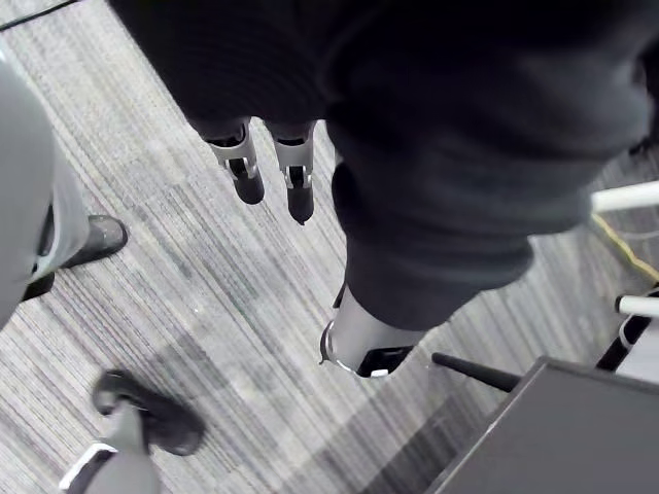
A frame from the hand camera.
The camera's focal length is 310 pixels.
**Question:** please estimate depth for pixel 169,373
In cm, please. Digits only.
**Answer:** 56.0

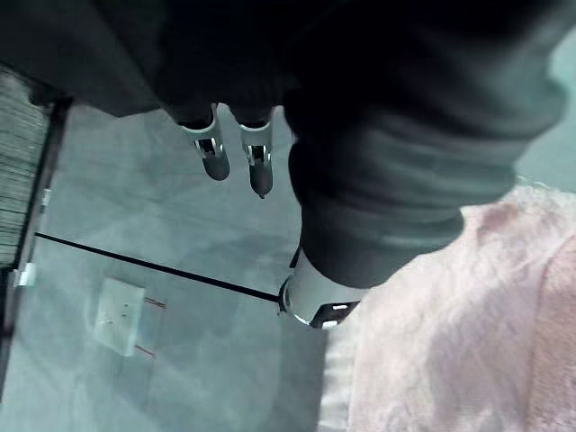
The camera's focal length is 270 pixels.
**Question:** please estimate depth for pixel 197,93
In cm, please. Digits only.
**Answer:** 9.4

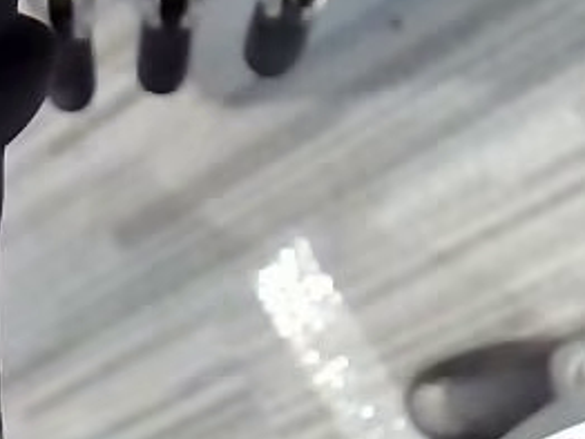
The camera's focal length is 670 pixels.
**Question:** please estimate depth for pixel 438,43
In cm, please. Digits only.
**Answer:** 58.6

